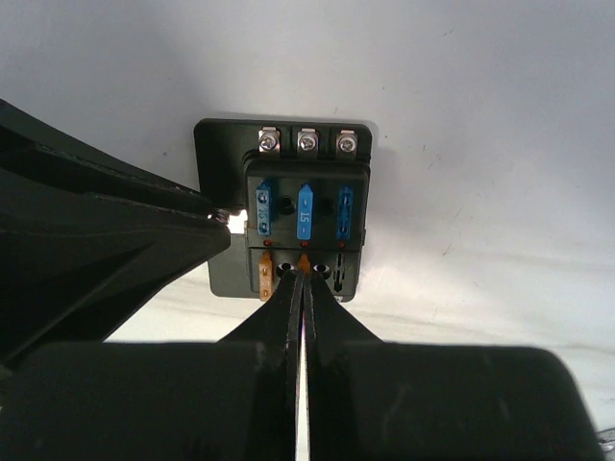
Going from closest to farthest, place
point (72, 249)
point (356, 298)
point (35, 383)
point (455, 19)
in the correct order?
point (35, 383), point (72, 249), point (455, 19), point (356, 298)

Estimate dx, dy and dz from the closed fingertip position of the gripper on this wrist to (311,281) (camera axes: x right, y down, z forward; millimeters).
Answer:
(6, -2, -24)

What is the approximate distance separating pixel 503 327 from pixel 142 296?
6.75 inches

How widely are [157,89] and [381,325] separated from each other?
5.88 inches

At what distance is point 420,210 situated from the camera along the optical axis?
0.537 ft

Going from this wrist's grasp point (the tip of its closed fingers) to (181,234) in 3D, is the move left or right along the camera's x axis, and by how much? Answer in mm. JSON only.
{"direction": "left", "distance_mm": 39}

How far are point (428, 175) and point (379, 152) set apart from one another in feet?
0.076

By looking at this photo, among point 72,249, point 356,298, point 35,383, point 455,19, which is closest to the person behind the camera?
point 35,383

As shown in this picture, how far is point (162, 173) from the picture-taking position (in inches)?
6.30

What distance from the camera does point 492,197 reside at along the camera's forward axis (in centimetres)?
15.9

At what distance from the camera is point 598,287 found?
179mm

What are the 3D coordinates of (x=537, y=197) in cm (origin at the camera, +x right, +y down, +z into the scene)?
(9.6, -1.5, 15.9)

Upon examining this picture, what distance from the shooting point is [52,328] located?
10.8 centimetres

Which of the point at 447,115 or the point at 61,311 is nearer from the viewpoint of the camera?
the point at 61,311

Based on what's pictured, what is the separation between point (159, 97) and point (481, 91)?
4.82 inches

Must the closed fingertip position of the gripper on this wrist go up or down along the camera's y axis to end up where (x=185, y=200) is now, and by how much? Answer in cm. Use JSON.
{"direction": "up", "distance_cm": 2.9}

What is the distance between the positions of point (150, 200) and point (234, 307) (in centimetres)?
9.4

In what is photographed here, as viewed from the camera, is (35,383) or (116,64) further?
(116,64)

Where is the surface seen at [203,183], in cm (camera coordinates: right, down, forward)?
(-4.4, -2.0, 15.6)

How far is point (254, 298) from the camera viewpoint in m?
0.191

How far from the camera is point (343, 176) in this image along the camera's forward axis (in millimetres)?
137

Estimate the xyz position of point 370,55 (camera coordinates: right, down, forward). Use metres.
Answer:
(0.022, -0.064, 0.135)

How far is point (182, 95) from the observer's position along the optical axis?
144 millimetres

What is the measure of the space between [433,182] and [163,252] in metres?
0.109

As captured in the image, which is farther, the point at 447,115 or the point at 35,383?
the point at 447,115

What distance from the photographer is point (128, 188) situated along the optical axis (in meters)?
0.107

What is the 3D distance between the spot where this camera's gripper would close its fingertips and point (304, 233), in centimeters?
1.8
